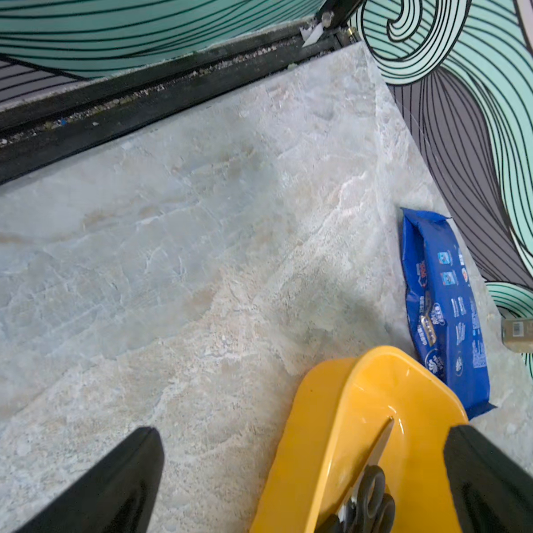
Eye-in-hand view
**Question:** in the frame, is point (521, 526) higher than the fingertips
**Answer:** No.

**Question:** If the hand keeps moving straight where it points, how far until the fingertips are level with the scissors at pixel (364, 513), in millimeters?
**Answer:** The gripper's remaining advance to be level with the scissors at pixel (364, 513) is 63 mm.

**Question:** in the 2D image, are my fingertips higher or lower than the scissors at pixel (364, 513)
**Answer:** The fingertips are higher in the 2D image.

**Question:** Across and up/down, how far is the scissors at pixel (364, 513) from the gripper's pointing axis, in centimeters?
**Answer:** Aligning the claw with the scissors at pixel (364, 513) in the gripper frame takes 4.6 cm to the right and 16.9 cm down.

